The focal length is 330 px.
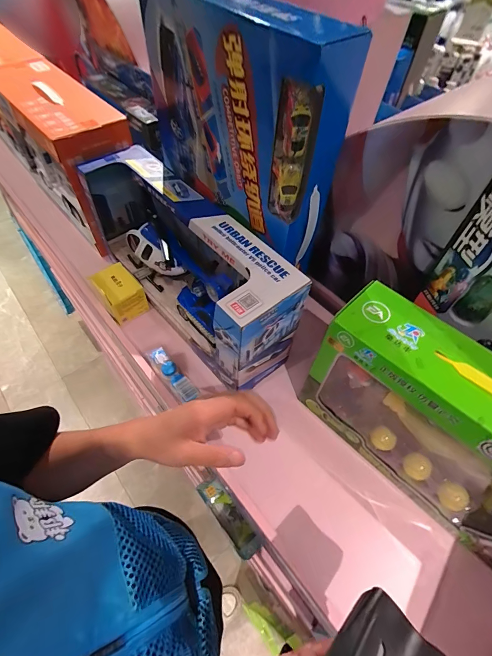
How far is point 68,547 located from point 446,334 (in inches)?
16.30

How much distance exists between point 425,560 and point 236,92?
22.72 inches

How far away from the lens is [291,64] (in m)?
0.281

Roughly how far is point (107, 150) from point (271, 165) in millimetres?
331

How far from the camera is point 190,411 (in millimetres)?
344

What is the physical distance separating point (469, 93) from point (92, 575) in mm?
859

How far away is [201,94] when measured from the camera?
1.256 feet

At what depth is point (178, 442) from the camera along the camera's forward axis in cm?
32.8

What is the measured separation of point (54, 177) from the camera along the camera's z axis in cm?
73.6

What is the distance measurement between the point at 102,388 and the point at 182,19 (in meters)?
1.760

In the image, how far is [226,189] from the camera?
45.3 cm

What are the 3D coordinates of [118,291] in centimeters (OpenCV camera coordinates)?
(-21.4, -6.2, 54.8)

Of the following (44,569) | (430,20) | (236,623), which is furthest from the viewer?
(236,623)

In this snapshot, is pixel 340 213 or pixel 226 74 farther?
pixel 340 213

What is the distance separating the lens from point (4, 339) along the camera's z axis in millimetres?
1934

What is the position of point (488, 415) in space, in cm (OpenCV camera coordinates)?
(21.4, 7.7, 28.6)

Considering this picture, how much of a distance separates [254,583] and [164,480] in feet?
1.878

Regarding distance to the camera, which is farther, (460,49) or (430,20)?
(460,49)

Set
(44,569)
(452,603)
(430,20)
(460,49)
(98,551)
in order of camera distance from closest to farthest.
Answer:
1. (44,569)
2. (98,551)
3. (452,603)
4. (430,20)
5. (460,49)

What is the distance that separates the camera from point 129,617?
31.3cm

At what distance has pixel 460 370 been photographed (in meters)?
0.311

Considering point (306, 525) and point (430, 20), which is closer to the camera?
point (306, 525)

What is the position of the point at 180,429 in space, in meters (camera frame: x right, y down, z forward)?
(-0.068, 0.106, 0.339)
